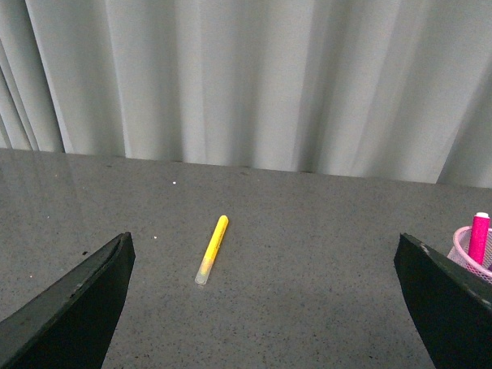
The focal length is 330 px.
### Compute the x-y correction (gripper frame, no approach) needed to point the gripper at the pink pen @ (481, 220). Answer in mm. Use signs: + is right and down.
+281, +159

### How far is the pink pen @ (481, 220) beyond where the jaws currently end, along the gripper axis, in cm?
22.0

